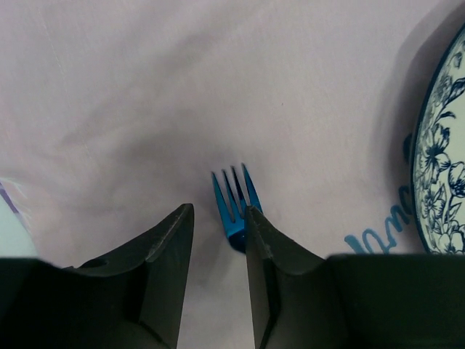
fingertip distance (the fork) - 15 millimetres.
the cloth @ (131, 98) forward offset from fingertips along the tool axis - 41 millimetres.
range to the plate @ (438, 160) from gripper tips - 137 millimetres.
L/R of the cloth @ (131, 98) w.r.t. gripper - Left.
